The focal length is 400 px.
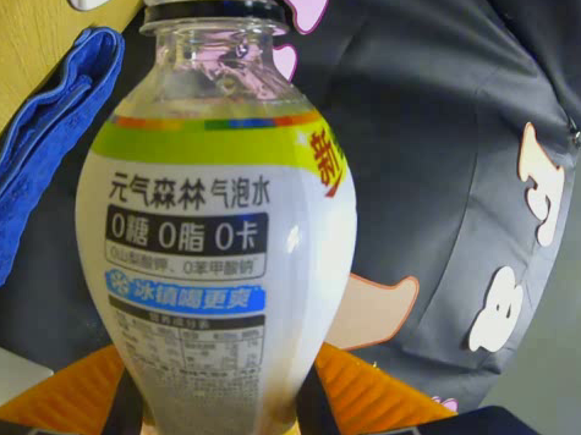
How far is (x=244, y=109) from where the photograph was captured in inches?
2.55

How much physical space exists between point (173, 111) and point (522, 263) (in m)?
1.055

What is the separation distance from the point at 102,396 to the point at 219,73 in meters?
0.093

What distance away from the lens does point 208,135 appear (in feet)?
0.200

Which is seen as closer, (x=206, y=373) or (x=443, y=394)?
(x=206, y=373)

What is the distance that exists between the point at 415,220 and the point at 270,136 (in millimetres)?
671

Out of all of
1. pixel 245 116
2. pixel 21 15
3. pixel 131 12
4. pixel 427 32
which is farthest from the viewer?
pixel 427 32

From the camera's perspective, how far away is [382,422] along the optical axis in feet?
0.275

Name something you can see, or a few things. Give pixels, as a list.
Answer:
- uncapped water bottle (214, 238)

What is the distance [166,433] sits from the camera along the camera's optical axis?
3.76 inches

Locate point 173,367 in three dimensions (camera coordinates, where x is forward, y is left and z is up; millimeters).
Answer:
(73, 22, -36)

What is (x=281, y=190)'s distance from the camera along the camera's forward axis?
2.48 inches

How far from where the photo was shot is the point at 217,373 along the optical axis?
0.074 meters

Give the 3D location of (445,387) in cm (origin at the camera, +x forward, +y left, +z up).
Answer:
(81.8, -38.6, -47.2)

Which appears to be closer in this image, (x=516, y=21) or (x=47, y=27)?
(x=47, y=27)

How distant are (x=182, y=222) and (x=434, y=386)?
93.3 cm

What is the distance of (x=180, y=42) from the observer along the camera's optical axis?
66 mm

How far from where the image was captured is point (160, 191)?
59 mm
